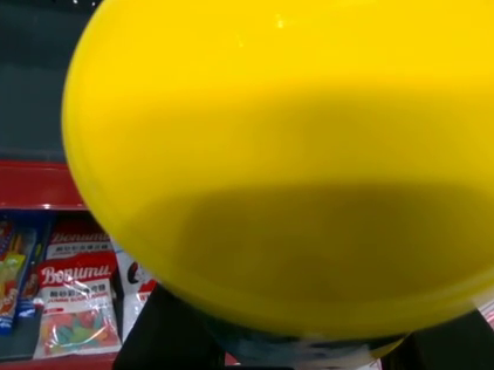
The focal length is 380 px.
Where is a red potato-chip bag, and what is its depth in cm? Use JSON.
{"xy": [79, 331], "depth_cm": 61.8}
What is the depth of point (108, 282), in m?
0.660
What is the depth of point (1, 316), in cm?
59.7
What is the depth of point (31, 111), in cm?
34.6
